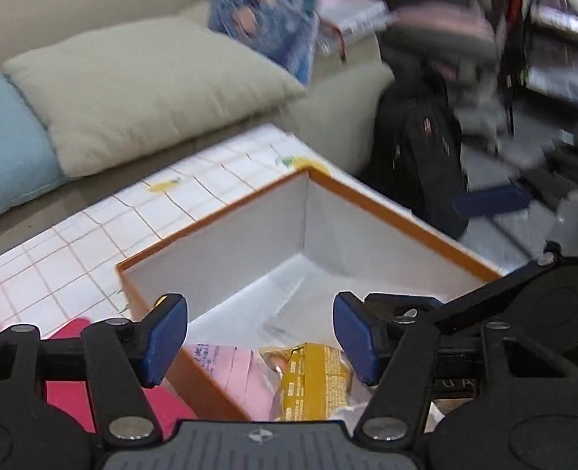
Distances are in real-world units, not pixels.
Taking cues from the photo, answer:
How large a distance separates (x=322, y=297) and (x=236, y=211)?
0.133m

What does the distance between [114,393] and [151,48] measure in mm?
735

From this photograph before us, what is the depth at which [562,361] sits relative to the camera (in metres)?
0.077

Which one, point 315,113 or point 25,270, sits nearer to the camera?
point 25,270

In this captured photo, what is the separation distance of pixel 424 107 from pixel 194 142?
0.545m

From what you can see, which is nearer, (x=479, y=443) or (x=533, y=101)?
(x=479, y=443)

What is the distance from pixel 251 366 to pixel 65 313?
20.2 cm

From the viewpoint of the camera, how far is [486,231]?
110.8 centimetres

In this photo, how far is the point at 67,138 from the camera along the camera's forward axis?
0.518m

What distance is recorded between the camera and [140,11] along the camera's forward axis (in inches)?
43.95

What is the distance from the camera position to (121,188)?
610 millimetres

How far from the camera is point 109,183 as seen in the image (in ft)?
1.948

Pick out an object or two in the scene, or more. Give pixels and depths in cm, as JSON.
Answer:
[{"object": "sofa", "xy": [39, 4], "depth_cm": 91.0}, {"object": "worktop", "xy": [120, 236], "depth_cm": 48.4}, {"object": "yellow packet", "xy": [310, 381], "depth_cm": 29.8}, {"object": "cushions", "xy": [143, 91], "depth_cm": 58.2}]

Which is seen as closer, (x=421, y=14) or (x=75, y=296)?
(x=75, y=296)

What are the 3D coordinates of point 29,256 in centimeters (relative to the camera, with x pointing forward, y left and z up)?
(44.7, 30.7, -3.1)

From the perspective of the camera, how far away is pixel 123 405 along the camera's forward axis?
0.218 feet

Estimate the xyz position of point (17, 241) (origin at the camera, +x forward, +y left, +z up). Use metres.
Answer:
(0.499, 0.365, -0.015)

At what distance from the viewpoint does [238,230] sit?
0.381m
